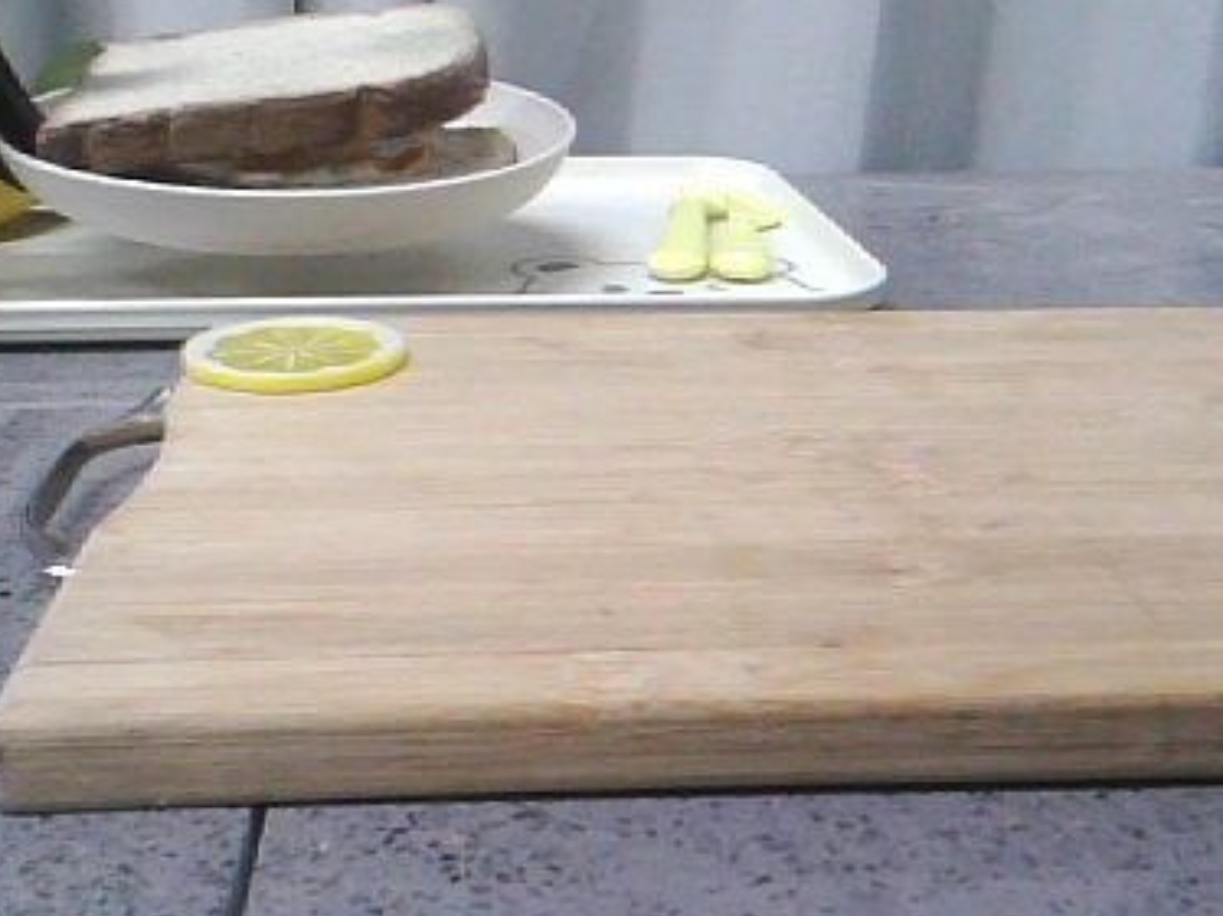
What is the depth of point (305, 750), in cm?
25.2
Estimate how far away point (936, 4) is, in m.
0.820
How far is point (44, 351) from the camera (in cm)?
49.0
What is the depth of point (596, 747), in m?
0.255
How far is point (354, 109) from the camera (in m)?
0.503
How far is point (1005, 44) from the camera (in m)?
0.858
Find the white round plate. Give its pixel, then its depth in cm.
(286, 220), 47.7 cm
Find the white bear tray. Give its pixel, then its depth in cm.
(649, 256), 56.3 cm
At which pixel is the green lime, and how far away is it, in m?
(67, 70), 0.657 m
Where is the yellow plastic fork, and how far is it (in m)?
(678, 256), 0.561 m
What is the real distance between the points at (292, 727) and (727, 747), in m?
0.069
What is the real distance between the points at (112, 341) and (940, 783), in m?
0.324
